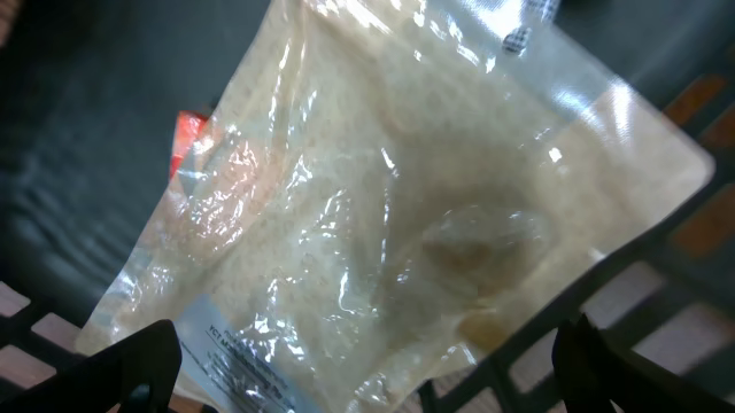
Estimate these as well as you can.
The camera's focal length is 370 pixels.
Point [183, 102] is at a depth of 17 cm.
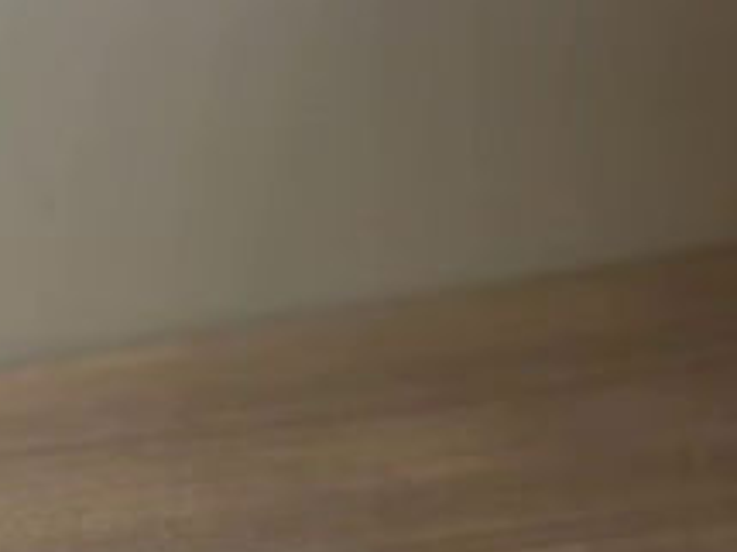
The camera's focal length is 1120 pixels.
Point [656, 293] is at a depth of 68 cm.
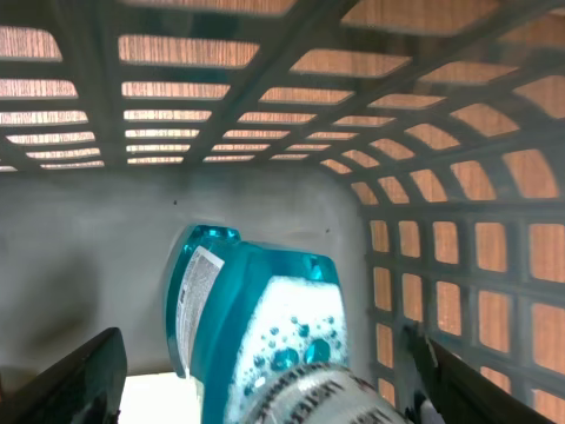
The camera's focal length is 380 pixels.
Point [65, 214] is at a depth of 19 cm.
